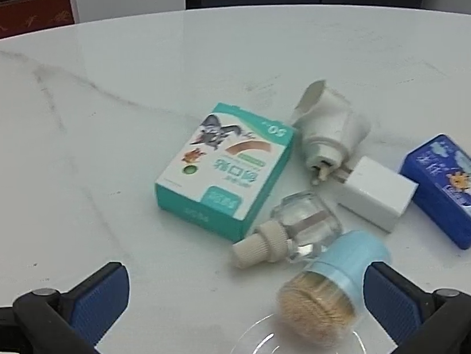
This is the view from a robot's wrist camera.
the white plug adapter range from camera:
0.327 m
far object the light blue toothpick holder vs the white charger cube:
the white charger cube
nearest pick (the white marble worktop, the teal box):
the teal box
